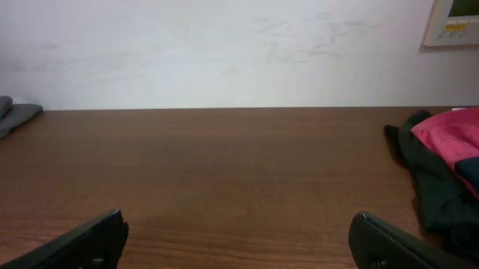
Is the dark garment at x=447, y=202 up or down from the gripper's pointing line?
down
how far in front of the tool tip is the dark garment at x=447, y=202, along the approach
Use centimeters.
16.8
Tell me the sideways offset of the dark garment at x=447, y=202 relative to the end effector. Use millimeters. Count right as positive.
262
